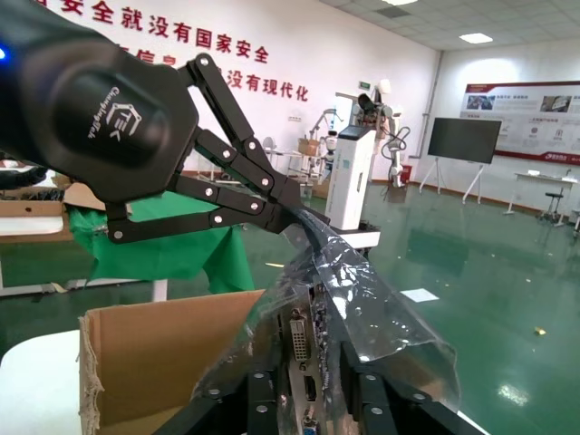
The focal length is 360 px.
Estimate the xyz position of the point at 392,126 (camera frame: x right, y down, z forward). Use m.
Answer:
(0.875, -0.811, 3.074)

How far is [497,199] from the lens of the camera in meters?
6.43

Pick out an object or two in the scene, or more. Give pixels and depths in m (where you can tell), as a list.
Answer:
- packaging [362, 309]
- graphics card [301, 348]
- box [173, 358]: 0.458 m

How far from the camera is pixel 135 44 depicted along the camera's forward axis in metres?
5.09

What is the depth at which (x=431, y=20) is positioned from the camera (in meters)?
6.13

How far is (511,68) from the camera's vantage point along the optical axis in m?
6.28

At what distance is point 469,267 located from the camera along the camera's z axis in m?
3.42

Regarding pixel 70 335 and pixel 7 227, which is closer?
pixel 70 335

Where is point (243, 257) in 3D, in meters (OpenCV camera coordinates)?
(-0.199, 0.155, 1.458)

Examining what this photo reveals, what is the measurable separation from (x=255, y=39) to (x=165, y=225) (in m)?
6.38

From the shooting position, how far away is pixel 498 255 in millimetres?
3926

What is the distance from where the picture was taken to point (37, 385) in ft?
1.63

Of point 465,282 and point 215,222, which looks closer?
point 215,222

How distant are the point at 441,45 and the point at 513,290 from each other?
5.88 m

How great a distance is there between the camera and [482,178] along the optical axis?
260.23 inches

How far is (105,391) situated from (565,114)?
7.22 metres

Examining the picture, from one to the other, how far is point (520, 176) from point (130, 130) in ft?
23.92

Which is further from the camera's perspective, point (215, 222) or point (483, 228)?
point (483, 228)
